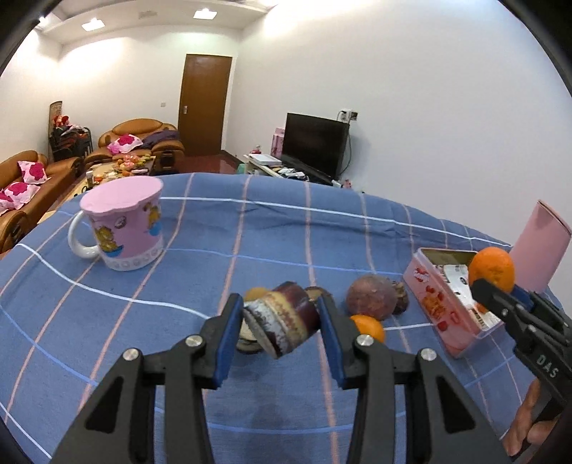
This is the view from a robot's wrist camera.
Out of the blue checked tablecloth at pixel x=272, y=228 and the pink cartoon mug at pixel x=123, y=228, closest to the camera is the pink cartoon mug.
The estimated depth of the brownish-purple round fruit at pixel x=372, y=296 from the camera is 17.7 centimeters.
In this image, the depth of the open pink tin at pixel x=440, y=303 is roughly 19.7 centimeters.
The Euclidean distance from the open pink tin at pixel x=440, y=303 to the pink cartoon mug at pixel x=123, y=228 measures 35.1 centimeters.
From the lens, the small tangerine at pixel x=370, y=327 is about 15.5 centimeters away.
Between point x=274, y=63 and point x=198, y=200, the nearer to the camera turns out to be point x=198, y=200.
